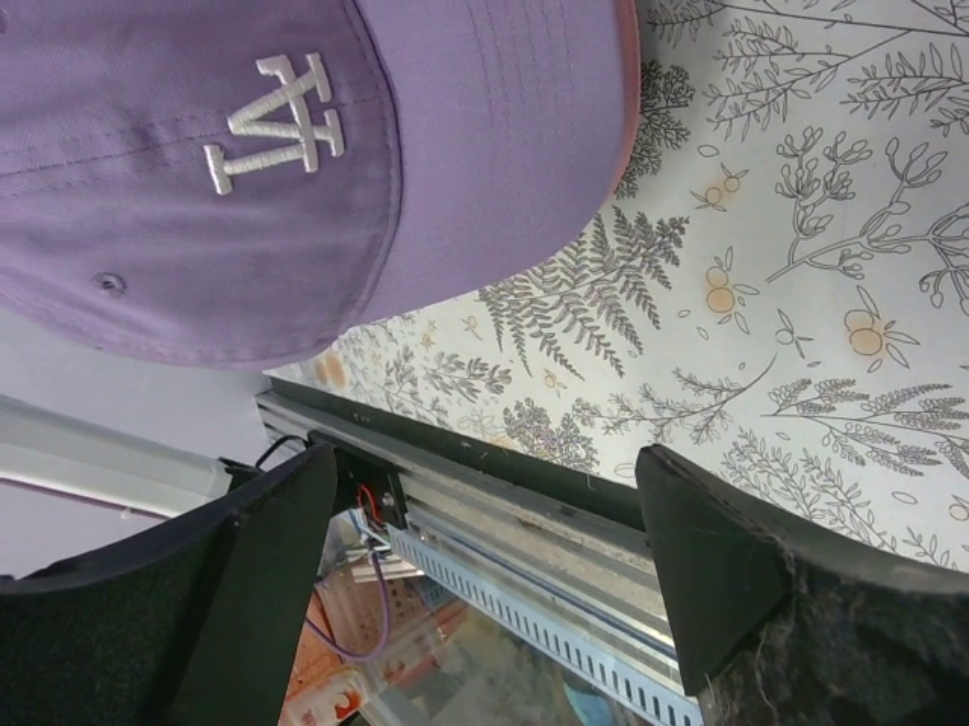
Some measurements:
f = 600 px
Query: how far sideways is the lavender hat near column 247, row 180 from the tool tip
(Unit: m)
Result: 0.068 metres left
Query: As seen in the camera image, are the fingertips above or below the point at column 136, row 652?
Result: above
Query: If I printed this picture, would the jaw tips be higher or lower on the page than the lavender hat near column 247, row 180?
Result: lower
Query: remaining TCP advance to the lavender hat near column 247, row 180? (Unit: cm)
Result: roughly 6.6 centimetres
